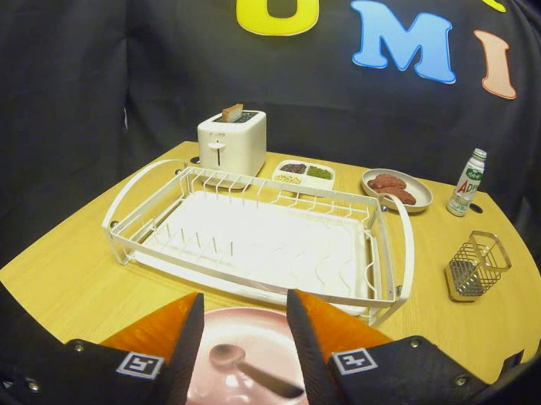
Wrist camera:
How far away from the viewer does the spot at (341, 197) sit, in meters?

0.460 m

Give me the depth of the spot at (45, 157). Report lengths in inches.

22.5 in

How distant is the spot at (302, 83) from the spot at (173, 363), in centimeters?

83.8 cm

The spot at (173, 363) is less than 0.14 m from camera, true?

yep

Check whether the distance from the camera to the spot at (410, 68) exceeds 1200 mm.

nope

